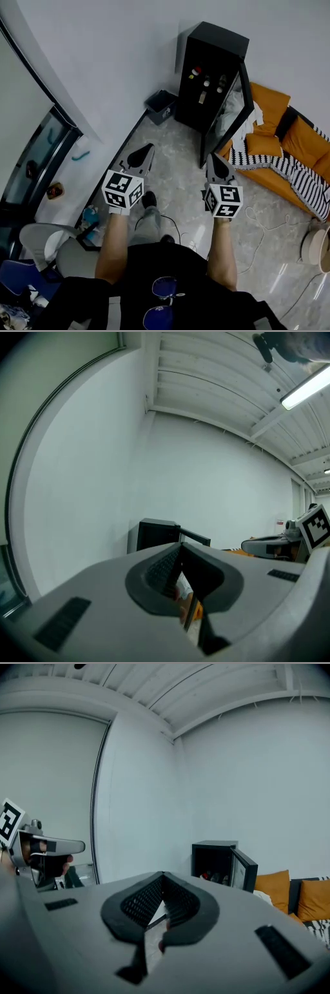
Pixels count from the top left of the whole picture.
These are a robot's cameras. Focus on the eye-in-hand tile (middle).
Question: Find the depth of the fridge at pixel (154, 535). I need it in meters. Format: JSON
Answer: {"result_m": 0.953}

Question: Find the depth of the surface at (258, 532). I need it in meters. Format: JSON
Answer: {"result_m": 1.268}

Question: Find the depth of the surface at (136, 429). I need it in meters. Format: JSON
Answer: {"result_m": 1.211}

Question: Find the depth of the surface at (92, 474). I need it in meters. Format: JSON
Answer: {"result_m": 0.628}

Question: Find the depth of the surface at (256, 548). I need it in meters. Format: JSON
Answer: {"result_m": 0.135}

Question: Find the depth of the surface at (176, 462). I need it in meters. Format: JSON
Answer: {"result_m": 1.321}

